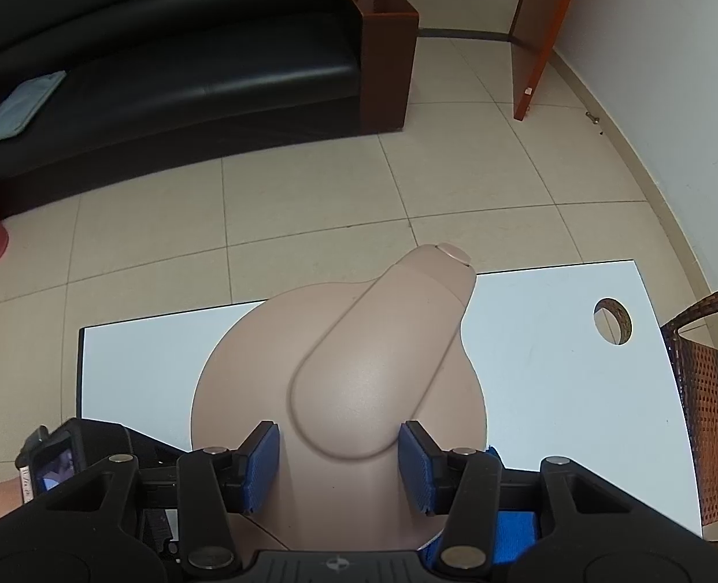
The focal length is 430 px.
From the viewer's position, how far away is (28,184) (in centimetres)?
130.6

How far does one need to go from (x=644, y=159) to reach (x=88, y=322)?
2.369 meters

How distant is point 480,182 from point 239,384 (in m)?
1.568

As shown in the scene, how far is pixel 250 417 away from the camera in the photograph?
0.573 ft

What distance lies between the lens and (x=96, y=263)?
4.380ft

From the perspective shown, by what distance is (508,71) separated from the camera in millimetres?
1984

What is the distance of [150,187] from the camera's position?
1493 mm

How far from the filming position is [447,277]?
216 millimetres

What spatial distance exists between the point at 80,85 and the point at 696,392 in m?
2.196

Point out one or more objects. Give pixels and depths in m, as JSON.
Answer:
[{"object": "long lid handle", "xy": [376, 364], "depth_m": 0.185}, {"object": "black sofa", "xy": [168, 51], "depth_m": 1.343}]

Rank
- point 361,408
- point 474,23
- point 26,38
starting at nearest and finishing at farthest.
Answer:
point 361,408 → point 26,38 → point 474,23

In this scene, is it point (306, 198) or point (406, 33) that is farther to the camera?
point (306, 198)

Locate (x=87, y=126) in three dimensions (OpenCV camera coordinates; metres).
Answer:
(-0.912, -0.590, 1.190)

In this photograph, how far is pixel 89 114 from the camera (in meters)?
1.188

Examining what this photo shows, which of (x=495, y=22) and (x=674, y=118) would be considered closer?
(x=674, y=118)

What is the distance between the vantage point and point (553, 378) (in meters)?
0.439

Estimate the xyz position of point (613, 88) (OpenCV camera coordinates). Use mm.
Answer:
(1254, -1028, 1688)

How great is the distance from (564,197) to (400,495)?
171.6cm
